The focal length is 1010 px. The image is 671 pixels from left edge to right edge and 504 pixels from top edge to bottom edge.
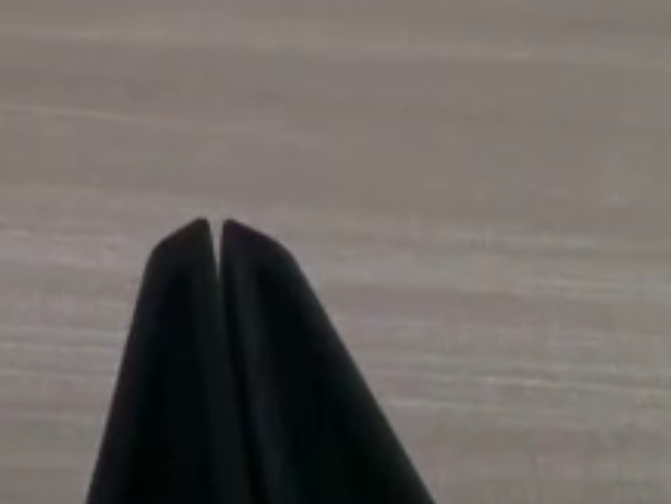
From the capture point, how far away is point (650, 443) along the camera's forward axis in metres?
0.429

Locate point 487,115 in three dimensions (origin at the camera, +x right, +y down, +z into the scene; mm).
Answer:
(70, -65, 516)

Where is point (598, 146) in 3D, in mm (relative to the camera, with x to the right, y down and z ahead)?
(120, -49, 516)

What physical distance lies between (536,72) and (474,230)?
4.27 inches

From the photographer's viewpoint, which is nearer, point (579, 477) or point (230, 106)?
point (579, 477)

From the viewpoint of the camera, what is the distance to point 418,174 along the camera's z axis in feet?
1.602

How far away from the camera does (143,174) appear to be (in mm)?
463

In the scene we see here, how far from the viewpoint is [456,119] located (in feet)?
1.679

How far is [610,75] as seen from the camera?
545 mm

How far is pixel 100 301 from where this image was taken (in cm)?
41.9

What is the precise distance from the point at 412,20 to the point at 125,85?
156 millimetres

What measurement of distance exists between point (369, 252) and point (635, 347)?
11.6cm

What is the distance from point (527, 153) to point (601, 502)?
173mm

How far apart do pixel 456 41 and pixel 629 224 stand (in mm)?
129

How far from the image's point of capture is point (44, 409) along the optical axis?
1.266 feet

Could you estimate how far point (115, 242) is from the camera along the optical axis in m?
0.438

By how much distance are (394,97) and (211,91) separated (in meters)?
0.089

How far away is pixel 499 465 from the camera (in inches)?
16.17

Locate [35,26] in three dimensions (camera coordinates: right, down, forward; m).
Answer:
(-0.154, -0.117, 0.508)

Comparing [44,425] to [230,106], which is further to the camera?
[230,106]
